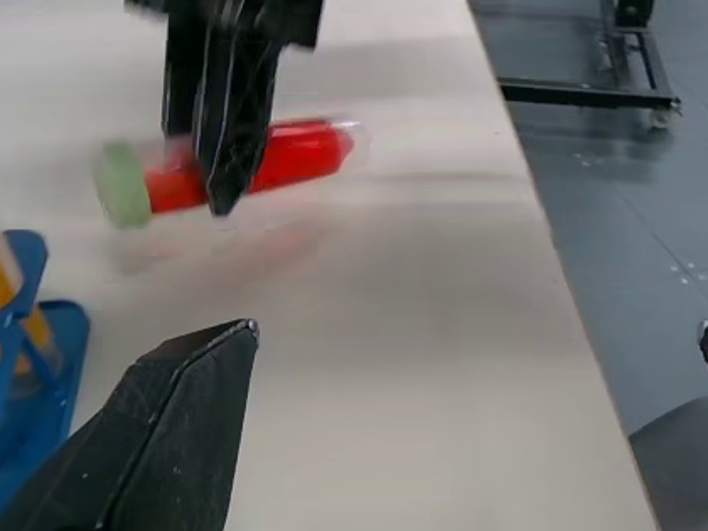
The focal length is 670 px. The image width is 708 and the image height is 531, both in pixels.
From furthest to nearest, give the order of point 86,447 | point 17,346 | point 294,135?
point 294,135
point 17,346
point 86,447

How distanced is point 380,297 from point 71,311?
0.409 ft

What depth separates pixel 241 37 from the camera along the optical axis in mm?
233

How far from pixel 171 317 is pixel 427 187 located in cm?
14.2

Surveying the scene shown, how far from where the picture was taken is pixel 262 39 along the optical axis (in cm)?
23.6

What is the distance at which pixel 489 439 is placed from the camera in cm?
22.7

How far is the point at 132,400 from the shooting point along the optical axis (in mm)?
72

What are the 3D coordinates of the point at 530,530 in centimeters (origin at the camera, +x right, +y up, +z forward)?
(5.5, -8.3, 20.0)

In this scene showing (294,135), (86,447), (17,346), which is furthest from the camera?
(294,135)

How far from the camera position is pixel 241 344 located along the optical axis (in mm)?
97

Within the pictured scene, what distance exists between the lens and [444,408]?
23.9cm

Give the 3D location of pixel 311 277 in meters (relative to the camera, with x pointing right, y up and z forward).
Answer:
(-0.018, -0.006, 0.300)

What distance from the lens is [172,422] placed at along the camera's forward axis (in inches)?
2.80

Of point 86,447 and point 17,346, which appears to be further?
point 17,346

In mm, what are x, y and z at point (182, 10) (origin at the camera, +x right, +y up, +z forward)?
(-56, 84, 234)

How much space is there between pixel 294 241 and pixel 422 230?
6.1cm

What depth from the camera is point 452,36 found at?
0.492 meters

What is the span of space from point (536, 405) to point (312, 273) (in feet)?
0.383

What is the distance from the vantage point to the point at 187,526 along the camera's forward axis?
73 millimetres

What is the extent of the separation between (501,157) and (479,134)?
27 millimetres

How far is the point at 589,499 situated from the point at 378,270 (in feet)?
0.448

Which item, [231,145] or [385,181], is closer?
[231,145]

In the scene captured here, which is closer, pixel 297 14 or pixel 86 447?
pixel 86 447
